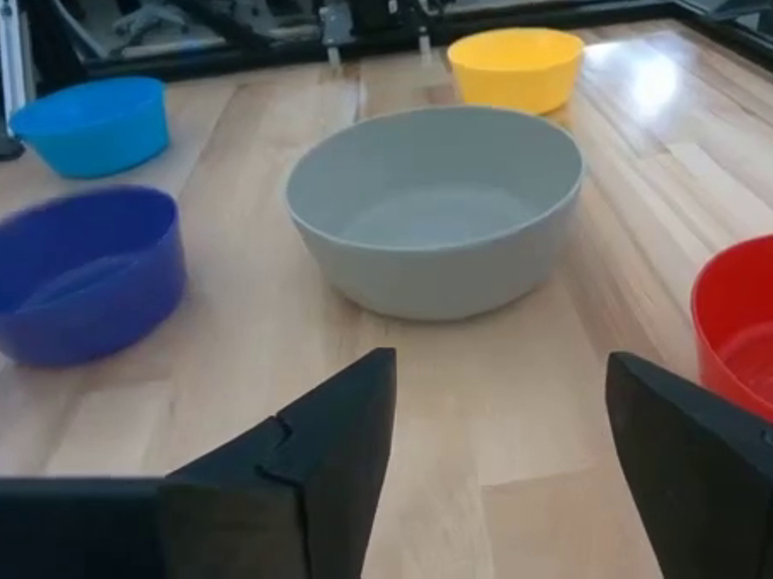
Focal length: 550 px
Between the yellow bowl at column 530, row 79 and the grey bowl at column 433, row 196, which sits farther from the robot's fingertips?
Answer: The yellow bowl
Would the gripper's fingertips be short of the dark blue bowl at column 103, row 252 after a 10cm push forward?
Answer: Yes
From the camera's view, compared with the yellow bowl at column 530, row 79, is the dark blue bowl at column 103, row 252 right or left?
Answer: Left
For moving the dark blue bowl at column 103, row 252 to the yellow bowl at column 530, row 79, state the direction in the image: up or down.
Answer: Up
